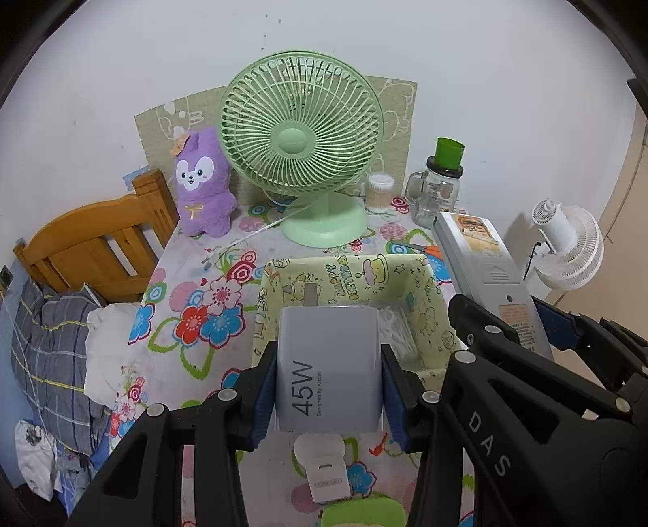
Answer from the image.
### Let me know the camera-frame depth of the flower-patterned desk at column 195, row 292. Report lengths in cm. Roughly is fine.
Around 38 cm.

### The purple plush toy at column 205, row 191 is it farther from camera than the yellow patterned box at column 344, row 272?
Yes.

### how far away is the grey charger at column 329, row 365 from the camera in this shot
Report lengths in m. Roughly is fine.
Around 0.10 m.

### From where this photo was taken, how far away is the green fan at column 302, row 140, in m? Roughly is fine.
Around 0.26 m.

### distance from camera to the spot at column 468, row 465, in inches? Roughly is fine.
Around 8 in.

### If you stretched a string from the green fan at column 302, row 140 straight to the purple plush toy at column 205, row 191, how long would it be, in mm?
Around 252 mm.

